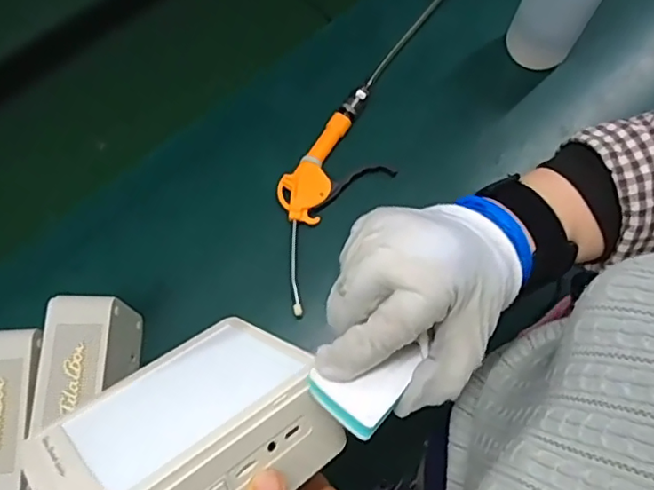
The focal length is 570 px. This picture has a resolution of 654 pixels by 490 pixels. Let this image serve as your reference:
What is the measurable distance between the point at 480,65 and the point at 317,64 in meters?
0.20

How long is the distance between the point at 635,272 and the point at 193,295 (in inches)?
17.00

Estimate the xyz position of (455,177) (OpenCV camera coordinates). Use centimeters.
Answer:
(14.5, -7.7, 64.1)

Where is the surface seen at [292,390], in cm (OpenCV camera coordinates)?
(-1.7, 7.1, 28.0)

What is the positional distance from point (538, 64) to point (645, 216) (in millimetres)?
411

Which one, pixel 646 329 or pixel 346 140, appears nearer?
pixel 646 329

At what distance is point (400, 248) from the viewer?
27.6 cm

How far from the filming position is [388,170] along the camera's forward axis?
625 mm

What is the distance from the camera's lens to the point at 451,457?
43.3cm

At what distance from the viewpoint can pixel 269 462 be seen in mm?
274

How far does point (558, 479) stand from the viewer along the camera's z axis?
25.8 cm

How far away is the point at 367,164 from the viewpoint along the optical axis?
2.044ft

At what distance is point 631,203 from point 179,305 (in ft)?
1.42

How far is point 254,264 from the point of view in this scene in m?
0.61

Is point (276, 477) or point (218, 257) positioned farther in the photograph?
point (218, 257)

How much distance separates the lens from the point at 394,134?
646mm

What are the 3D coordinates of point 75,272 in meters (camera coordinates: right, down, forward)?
(-0.268, 0.030, 0.609)

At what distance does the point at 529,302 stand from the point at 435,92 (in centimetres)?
26.6

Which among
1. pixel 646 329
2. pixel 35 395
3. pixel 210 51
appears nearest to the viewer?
pixel 646 329

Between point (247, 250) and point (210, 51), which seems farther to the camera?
point (210, 51)

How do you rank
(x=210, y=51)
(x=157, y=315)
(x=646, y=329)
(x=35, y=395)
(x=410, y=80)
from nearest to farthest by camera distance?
1. (x=646, y=329)
2. (x=35, y=395)
3. (x=157, y=315)
4. (x=410, y=80)
5. (x=210, y=51)

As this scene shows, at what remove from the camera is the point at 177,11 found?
77.6 cm
